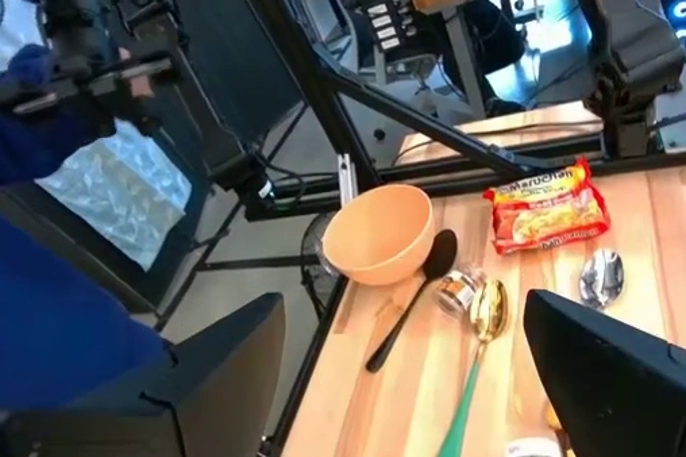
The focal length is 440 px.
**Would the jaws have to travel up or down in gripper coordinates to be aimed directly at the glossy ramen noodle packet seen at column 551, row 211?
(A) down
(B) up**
A

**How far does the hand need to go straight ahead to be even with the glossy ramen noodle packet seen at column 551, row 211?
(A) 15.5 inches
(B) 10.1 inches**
A

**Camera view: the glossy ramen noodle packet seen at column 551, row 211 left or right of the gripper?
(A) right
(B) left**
A

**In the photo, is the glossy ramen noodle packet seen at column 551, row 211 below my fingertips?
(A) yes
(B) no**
B

